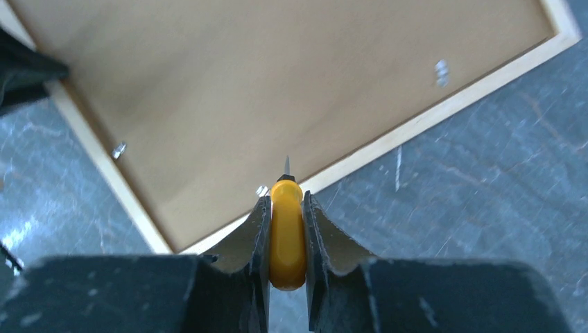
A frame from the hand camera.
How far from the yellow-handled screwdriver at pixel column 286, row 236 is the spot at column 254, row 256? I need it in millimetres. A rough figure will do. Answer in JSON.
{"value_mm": 18}

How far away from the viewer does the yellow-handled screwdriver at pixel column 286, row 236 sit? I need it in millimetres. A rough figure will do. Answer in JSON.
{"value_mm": 93}

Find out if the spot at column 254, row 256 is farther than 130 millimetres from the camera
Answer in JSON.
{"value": false}

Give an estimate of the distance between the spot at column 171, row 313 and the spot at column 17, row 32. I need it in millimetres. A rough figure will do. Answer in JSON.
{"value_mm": 377}

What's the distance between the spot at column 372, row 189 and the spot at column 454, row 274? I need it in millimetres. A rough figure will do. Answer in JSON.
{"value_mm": 275}

